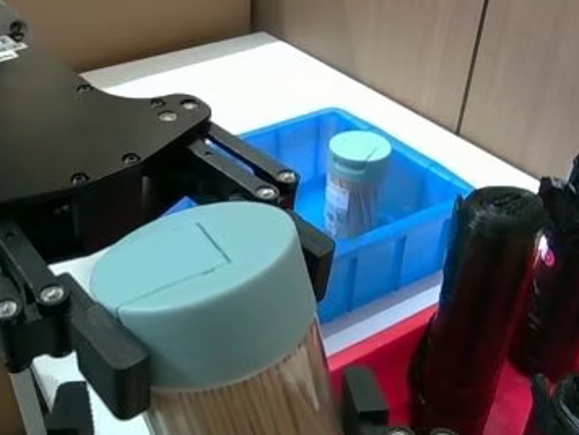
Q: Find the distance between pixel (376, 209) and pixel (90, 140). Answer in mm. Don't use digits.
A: four hundred millimetres
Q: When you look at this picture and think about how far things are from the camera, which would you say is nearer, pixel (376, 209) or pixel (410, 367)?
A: pixel (410, 367)
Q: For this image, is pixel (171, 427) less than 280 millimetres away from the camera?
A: yes
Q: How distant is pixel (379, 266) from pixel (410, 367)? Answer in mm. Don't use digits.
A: ninety-nine millimetres
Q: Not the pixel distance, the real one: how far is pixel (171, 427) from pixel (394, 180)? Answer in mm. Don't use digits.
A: four hundred forty millimetres
